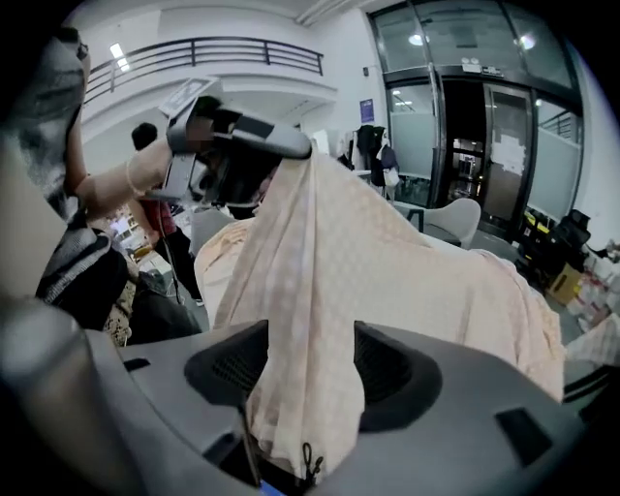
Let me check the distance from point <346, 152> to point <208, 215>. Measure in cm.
That's roughly 270.0 centimeters.
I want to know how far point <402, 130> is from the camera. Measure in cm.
About 201.1 centimeters.
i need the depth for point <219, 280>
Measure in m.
It's 0.371 meters away.
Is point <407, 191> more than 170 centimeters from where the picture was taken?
Yes
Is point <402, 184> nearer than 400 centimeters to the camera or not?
Yes
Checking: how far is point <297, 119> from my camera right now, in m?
3.240 meters or so.
